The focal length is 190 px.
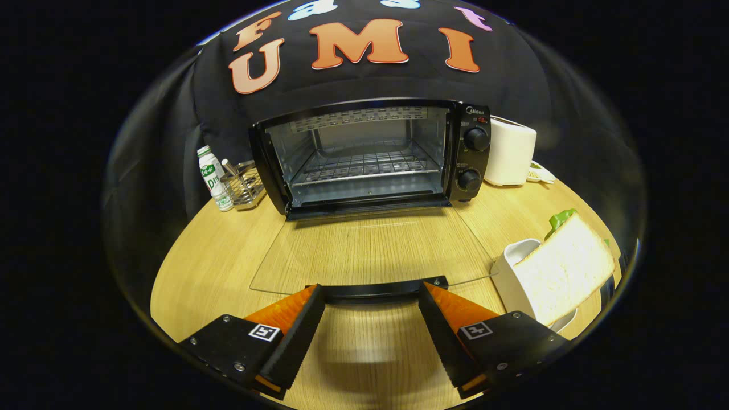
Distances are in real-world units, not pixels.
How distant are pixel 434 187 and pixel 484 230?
0.115 meters

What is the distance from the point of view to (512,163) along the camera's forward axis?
294mm

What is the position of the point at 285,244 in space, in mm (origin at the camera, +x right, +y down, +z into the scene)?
(-127, 56, 258)

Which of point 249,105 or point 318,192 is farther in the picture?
point 249,105

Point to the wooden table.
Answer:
(211, 268)

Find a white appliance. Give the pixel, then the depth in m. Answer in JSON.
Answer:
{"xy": [509, 151], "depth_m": 0.278}

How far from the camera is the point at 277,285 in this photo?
0.645 ft

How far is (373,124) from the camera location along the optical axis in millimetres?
407

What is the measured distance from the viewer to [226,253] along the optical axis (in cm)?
24.3

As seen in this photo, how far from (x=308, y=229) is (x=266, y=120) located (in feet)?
0.644

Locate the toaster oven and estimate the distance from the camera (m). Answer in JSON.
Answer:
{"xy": [369, 157], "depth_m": 0.407}

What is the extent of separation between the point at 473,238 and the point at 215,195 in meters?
0.525

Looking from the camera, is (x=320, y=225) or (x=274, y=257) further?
(x=320, y=225)

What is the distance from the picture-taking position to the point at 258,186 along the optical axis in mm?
401

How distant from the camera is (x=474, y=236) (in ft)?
0.791

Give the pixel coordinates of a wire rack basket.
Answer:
[244,185]

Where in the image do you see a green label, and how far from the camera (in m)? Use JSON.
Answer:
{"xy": [211, 179], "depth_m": 0.299}

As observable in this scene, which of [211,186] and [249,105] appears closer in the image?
[211,186]

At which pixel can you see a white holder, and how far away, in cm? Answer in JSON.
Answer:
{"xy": [515, 273], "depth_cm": 13.3}

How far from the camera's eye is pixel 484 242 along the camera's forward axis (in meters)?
0.228

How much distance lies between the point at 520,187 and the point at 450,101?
0.327m

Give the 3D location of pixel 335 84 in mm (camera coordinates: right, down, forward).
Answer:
(-122, -519, 502)

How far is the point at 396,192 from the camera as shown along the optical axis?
0.296m
